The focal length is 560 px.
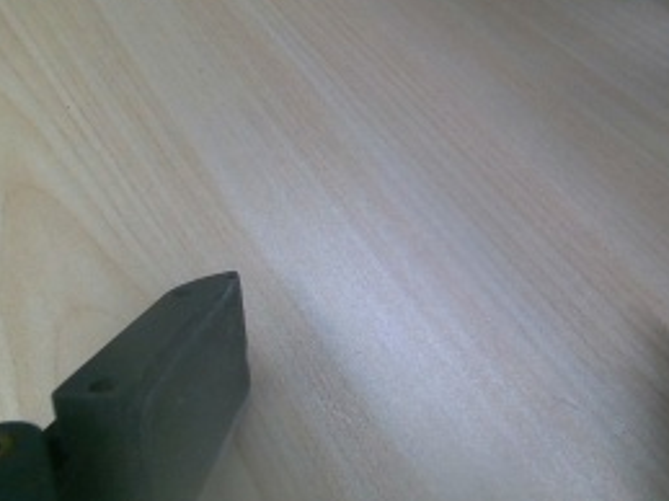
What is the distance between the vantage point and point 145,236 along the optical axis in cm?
12.6

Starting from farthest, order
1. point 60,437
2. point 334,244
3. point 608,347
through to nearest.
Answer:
point 334,244
point 608,347
point 60,437

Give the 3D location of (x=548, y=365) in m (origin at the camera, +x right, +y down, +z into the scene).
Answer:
(0.039, 0.021, 0.098)

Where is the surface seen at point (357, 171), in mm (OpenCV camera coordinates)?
(6, -18, 127)

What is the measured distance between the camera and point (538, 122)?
0.420ft

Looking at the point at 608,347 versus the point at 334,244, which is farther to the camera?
the point at 334,244

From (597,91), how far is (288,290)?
3.48 inches

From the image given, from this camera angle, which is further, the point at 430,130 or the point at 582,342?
the point at 430,130

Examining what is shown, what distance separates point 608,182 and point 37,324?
0.121 m

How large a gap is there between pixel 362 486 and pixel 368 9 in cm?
12.3

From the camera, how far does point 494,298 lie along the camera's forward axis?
107 millimetres

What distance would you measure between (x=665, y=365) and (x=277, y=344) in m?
0.072

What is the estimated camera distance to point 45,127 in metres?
0.146

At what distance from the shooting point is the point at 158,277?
0.120m

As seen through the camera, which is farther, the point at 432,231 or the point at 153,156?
the point at 153,156

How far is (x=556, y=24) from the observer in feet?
0.473

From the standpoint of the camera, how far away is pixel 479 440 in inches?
3.68

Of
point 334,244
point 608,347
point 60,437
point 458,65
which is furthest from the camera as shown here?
point 458,65

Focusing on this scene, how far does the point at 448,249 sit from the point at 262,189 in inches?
1.71

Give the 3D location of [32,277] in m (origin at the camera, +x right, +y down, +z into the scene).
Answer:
(-0.061, 0.006, 0.124)

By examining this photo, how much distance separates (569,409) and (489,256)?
3.4cm

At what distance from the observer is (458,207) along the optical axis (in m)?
0.119

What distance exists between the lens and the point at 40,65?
0.158 m
